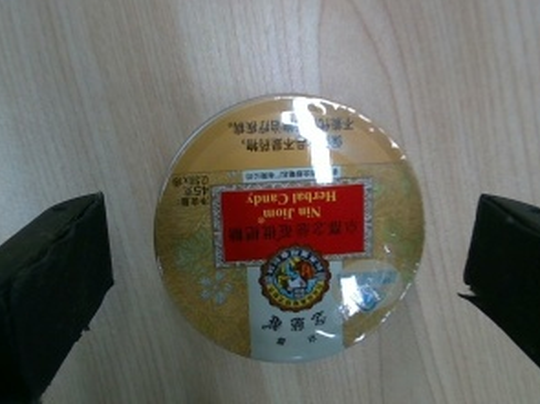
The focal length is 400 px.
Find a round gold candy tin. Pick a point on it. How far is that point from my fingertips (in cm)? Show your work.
Where the fingertips would meet: pixel (283, 214), depth ≈ 11.2 cm
Round gold candy tin: pixel (291, 231), depth ≈ 9.8 cm
Ahead = object depth - fingertip depth = 9.8 - 11.2 = -1.4 cm
Right of the fingertips ≈ 0.1 cm
Down from the fingertips ≈ 0.3 cm
Distance = sqrt(ahead^2 + right^2 + down^2) = sqrt((-1.4)^2 + 0.1^2 + 0.3^2) = 1.4 cm
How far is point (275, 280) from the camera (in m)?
0.099
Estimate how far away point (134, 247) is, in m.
0.119
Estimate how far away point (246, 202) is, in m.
0.096
